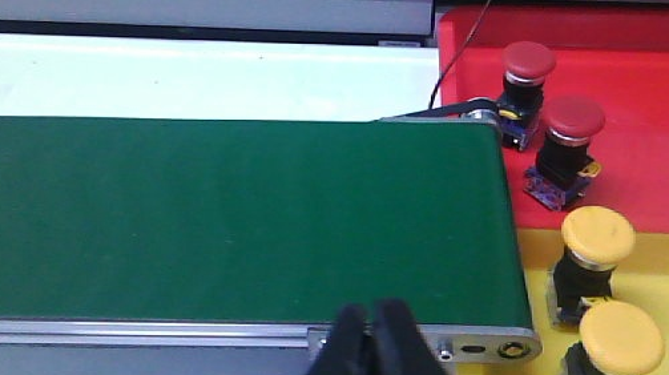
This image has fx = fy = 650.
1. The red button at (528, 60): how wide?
Probably around 35 mm.
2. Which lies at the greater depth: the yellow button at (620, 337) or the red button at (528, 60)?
the red button
